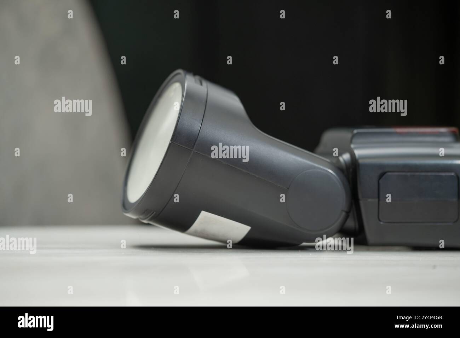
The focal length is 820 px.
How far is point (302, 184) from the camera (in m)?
0.380
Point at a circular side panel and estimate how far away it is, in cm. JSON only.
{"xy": [315, 200], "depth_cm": 38.1}
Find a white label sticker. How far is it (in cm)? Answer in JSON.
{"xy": [217, 228], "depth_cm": 38.6}
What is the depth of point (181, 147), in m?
0.364
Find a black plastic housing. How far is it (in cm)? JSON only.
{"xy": [237, 176], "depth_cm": 37.4}
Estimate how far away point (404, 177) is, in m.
0.385
